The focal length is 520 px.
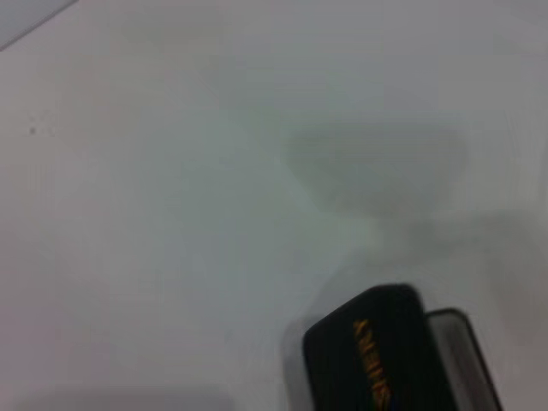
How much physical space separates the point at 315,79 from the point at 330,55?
2.7cm

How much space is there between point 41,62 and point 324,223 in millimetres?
273

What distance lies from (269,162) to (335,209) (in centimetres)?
6.3

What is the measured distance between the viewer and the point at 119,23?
1.484ft

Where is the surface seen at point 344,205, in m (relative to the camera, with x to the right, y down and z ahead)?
(0.057, -0.002, 0.389)

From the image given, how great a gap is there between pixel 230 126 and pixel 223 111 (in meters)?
0.014

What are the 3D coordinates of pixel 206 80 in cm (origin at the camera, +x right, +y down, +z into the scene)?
(-5.0, -10.4, 42.9)

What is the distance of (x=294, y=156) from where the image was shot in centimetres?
40.3

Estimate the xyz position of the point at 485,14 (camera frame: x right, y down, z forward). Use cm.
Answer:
(18.7, -16.6, 45.3)

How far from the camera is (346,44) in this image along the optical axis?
0.440 metres

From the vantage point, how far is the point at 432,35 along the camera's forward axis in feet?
1.456

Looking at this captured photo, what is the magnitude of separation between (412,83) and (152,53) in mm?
216

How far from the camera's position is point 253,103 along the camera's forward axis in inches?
16.53

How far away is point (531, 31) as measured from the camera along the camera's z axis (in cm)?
44.6

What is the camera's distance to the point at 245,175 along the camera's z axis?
398mm

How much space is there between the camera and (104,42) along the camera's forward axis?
44.6 centimetres

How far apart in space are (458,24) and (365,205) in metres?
0.188

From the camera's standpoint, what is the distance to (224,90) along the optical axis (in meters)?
0.425
